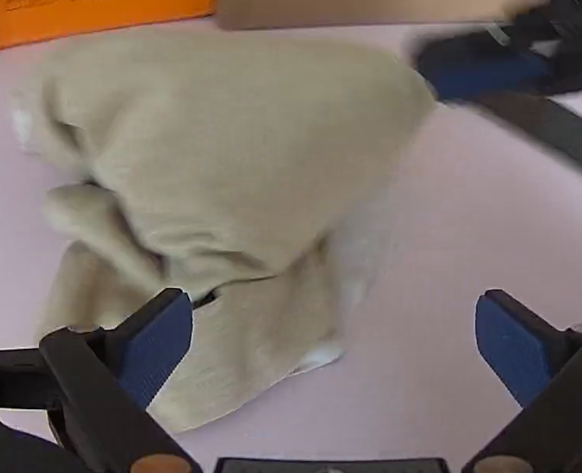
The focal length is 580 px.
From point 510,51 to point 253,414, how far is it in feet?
0.554

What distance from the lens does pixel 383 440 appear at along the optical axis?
228mm

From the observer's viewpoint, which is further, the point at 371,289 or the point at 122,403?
the point at 371,289

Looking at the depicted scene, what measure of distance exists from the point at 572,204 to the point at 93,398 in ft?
1.127

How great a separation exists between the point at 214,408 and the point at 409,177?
19.0cm

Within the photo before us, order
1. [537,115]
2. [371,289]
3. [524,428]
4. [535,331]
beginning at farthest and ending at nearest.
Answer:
[537,115] > [371,289] > [535,331] > [524,428]

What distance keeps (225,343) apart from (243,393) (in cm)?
2.3

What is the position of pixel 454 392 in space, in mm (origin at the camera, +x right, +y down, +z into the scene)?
(71, 70, 246)

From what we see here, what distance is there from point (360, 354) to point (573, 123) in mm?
273

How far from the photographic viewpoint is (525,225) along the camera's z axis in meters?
0.331

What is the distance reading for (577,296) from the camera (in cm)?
29.7

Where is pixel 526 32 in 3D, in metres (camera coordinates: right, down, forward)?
(0.078, -0.067, 0.176)

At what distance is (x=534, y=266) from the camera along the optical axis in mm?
309

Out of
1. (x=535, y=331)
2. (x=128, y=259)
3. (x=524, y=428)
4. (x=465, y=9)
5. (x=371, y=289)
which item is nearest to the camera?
(x=524, y=428)

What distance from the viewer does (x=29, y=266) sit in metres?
0.266

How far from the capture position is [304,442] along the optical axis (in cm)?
22.5

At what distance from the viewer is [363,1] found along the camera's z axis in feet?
1.481

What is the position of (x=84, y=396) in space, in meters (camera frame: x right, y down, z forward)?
(-0.031, 0.024, 0.082)

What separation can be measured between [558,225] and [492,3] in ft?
0.877

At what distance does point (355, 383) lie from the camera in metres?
0.244

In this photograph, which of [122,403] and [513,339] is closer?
[122,403]

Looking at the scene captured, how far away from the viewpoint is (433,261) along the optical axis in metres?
0.301

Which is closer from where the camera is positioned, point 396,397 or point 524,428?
point 524,428
